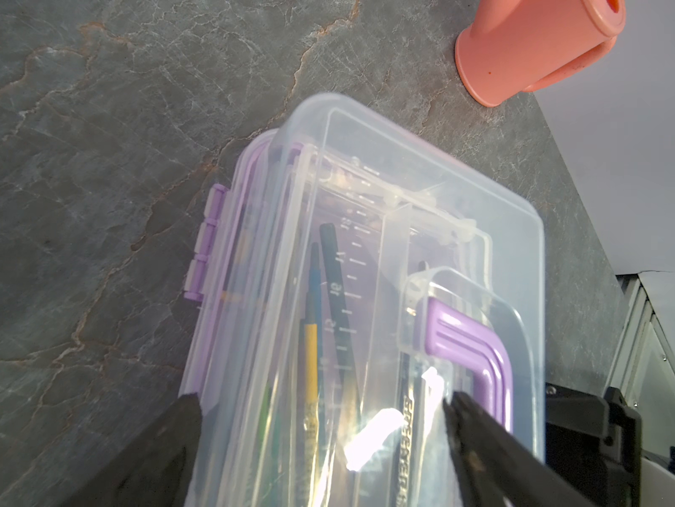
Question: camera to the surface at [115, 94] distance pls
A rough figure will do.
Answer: Close to 0.17 m.

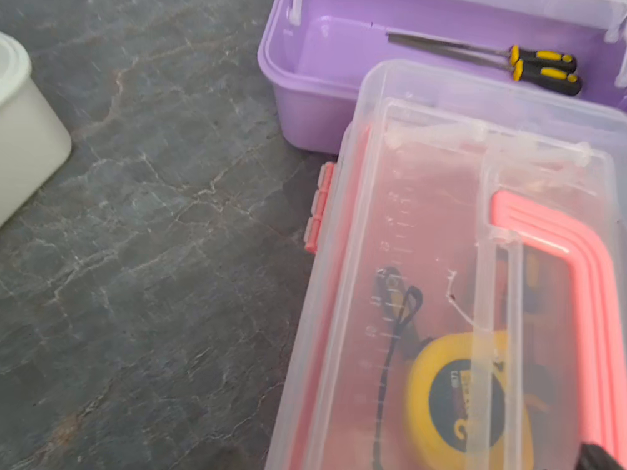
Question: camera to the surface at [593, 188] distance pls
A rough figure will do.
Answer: Close to 0.17 m.

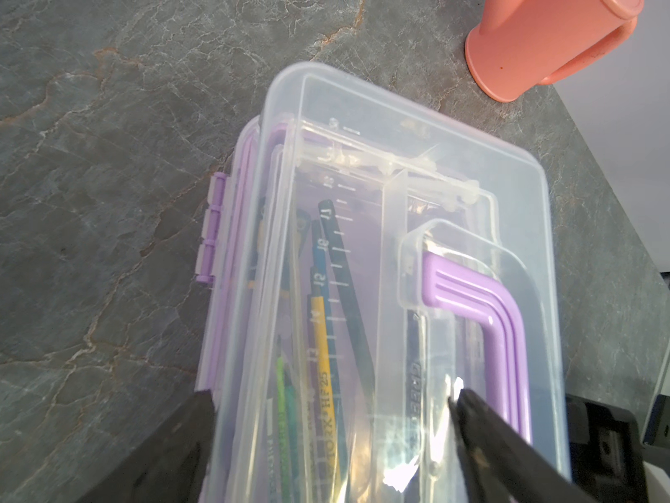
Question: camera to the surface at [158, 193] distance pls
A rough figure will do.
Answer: Close to 0.18 m.

